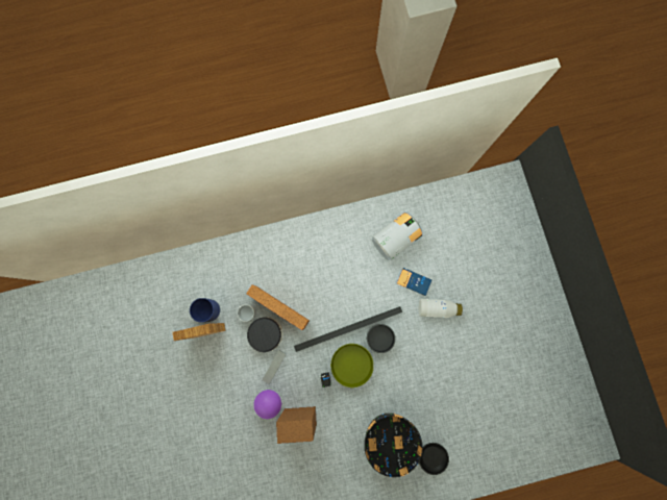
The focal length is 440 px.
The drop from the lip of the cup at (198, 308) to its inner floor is 5.5 centimeters.
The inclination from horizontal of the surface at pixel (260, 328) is 0°.
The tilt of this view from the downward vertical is 9°.
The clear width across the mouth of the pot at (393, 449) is 13.1 centimeters.
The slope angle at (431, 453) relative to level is 1°.
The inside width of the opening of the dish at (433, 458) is 6.7 centimeters.
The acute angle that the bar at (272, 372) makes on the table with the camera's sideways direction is 61°.
